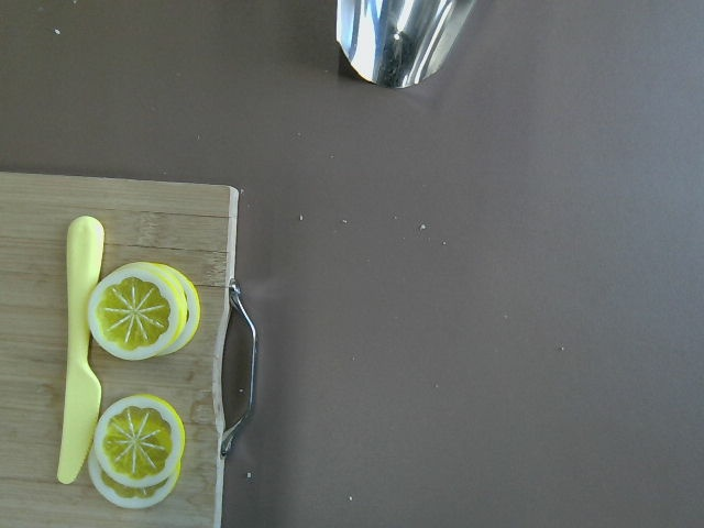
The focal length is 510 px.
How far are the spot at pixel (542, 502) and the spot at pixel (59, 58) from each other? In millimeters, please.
441 mm
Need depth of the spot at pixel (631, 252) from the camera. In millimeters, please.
334 mm
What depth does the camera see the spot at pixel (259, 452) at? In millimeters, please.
343 mm
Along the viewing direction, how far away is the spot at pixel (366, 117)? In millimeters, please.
337 mm
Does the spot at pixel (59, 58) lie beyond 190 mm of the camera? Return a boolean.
True
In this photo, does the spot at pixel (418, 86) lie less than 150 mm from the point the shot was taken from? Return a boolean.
False
